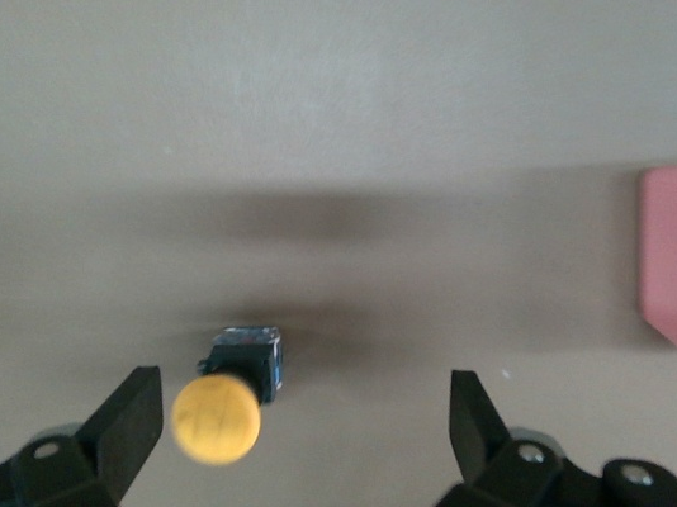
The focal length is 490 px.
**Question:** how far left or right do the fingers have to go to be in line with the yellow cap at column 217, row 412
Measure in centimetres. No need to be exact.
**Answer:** left 4 centimetres

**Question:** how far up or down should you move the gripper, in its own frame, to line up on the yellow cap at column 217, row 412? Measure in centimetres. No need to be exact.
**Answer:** down 3 centimetres

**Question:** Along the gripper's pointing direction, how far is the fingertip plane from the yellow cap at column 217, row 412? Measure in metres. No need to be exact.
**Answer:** ~0.04 metres

